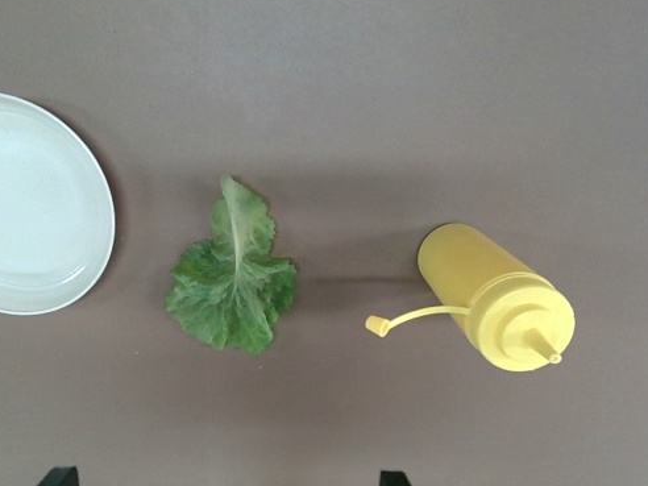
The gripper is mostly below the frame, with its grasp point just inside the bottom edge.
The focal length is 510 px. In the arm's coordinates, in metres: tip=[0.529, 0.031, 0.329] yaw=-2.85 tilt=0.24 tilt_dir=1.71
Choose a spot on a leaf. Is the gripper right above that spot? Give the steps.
Leaf: pixel (231, 293)
Spot straight below the gripper: (264, 242)
Offset right in the picture ≈ -0.032 m
Offset up in the picture ≈ -0.047 m
Picture right, in the arm's axes = (cos(yaw), sin(yaw)) = (cos(-2.85), sin(-2.85)) = (-0.958, -0.287)
Picture up, in the arm's axes = (-sin(yaw), cos(yaw)) = (0.287, -0.958)
Move = offset right × picture right + offset up × picture up = -0.032 × (-0.958, -0.287) + (-0.047) × (0.287, -0.958) = (0.017, 0.054) m
Target = tip + move = (0.529, 0.031) + (0.017, 0.054) = (0.546, 0.085) m
Length of the move = √(0.017² + 0.054²) = 0.057 m
Lined up (within 0.02 m)? 0.057 ≥ 0.02, so no
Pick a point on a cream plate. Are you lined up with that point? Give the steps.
Cream plate: pixel (3, 200)
Spot straight below the gripper: (264, 242)
Offset right in the picture ≈ -0.241 m
Offset up in the picture ≈ 0.039 m
Picture right, in the arm's axes = (cos(yaw), sin(yaw)) = (cos(-2.85), sin(-2.85)) = (-0.958, -0.287)
Picture up, in the arm's axes = (-sin(yaw), cos(yaw)) = (0.287, -0.958)
Move = offset right × picture right + offset up × picture up = -0.241 × (-0.958, -0.287) + 0.039 × (0.287, -0.958) = (0.242, 0.032) m
Target = tip + move = (0.529, 0.031) + (0.242, 0.032) = (0.771, 0.063) m
Length of the move = √(0.242² + 0.032²) = 0.244 m
Lined up (within 0.02 m)? 0.244 ≥ 0.02, so no
